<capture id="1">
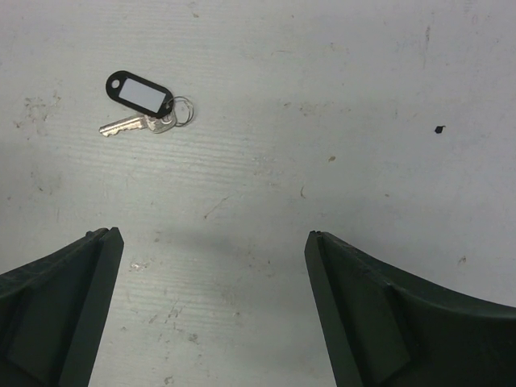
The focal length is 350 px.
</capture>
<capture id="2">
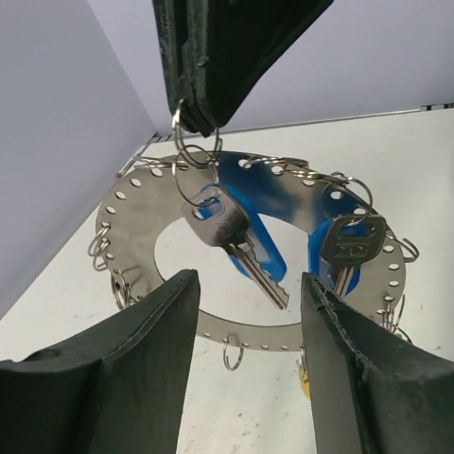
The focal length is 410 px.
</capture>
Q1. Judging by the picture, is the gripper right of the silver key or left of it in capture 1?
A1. right

